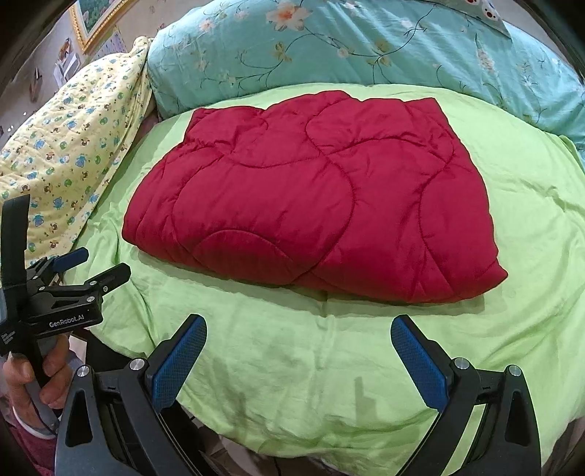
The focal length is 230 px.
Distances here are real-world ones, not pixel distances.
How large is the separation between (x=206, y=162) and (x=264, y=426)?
32.5 centimetres

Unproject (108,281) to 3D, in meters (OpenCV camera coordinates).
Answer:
(-0.162, 0.027, 0.143)

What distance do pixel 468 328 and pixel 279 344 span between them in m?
0.19

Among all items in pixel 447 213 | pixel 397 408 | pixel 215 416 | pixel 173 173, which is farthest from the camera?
pixel 173 173

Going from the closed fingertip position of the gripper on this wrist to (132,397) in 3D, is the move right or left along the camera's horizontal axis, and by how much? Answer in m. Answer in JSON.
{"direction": "left", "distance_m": 0.052}

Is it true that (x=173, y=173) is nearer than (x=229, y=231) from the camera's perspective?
No

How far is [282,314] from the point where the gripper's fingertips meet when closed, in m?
0.12

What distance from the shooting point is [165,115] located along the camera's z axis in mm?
666

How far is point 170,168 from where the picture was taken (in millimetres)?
295

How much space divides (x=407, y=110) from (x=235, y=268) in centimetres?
30.8

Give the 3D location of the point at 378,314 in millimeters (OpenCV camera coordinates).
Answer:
(80, 62, 202)

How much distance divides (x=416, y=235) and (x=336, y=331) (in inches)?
4.71

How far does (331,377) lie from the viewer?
188 millimetres

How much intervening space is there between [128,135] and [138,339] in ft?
2.21

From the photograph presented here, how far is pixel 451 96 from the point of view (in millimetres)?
374

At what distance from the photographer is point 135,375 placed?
0.06m

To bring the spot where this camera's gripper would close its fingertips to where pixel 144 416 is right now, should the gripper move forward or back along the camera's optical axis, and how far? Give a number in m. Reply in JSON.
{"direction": "back", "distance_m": 0.090}

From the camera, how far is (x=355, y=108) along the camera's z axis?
0.849ft

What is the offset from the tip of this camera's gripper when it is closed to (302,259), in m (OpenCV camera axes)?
(0.005, -0.028, 0.064)

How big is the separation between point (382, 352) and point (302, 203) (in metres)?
0.15

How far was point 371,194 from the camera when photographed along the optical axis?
186 mm

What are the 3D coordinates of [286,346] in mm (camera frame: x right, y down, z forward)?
(-11, 101, 221)

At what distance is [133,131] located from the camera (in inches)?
20.99

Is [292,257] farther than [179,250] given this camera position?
No

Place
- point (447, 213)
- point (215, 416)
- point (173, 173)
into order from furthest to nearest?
point (173, 173) → point (215, 416) → point (447, 213)

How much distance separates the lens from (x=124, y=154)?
52.6 cm

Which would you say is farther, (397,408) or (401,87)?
(401,87)
